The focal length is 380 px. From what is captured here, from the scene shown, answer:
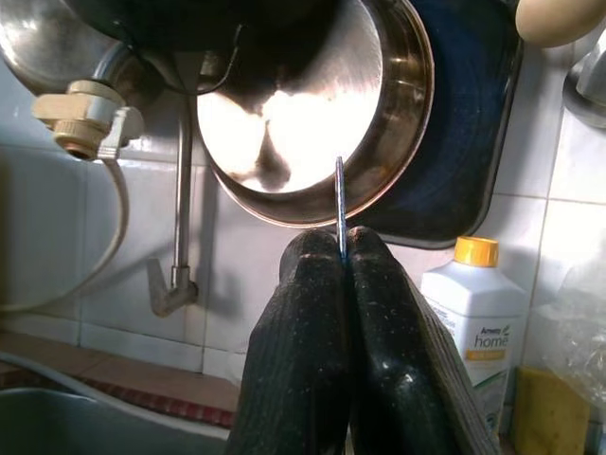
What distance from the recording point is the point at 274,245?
473 mm

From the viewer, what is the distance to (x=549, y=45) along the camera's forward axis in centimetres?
35.2

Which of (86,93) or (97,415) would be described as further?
(97,415)

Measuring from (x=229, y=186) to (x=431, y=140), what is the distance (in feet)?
0.723

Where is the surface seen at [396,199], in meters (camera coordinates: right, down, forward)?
(0.095, -0.025, 0.391)

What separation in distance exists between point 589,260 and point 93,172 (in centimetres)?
61.0

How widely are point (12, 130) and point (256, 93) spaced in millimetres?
394

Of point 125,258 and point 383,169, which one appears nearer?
point 383,169

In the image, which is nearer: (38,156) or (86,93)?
(86,93)

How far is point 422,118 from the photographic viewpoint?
0.355m

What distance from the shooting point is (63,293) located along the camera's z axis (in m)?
0.521

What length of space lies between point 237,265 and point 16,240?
335 mm

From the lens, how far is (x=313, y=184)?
1.218ft

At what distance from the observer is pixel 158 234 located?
0.502m

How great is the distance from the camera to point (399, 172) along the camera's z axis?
36.6 centimetres

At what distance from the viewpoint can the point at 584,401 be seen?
389 mm

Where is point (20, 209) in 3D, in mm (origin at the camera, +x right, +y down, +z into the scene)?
(-405, -20, 540)
